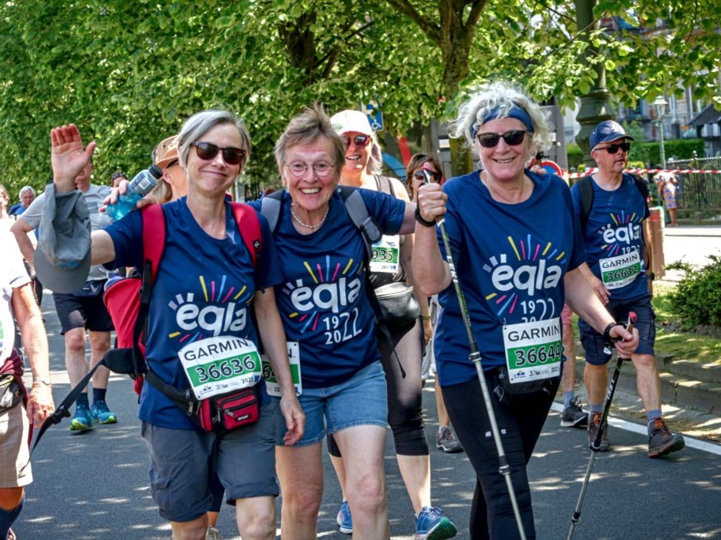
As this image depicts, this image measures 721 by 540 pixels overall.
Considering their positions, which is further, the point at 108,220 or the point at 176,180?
the point at 108,220

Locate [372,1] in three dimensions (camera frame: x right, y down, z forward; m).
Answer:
(0.17, -3.85, 17.36)

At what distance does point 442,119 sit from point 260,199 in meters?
8.17

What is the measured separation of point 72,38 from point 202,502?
21.5 metres

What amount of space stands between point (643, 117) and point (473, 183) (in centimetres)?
5928

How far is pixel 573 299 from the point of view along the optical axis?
4.80m

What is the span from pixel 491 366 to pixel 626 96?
11.0m

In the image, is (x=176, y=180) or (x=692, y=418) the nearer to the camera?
(x=176, y=180)

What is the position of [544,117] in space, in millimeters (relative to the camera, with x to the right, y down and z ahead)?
(713, -593, 4705)

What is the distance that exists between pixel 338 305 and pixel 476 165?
1457 centimetres

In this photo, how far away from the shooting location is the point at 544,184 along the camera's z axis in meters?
4.56

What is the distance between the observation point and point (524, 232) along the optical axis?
173 inches

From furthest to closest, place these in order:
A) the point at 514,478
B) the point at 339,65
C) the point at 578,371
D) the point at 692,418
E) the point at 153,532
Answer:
the point at 339,65 > the point at 578,371 > the point at 692,418 > the point at 153,532 > the point at 514,478

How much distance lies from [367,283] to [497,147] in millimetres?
832

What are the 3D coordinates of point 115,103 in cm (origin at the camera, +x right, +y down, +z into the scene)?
(-454, -309, 2232)

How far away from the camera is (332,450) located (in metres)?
5.89

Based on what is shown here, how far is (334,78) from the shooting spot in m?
19.2

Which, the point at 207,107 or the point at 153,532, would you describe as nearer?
the point at 153,532

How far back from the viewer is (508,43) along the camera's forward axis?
18.7 meters

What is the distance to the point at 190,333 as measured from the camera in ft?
14.0

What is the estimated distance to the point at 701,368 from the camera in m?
9.26

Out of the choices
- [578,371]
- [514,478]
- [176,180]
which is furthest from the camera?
[578,371]

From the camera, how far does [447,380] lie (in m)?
4.48
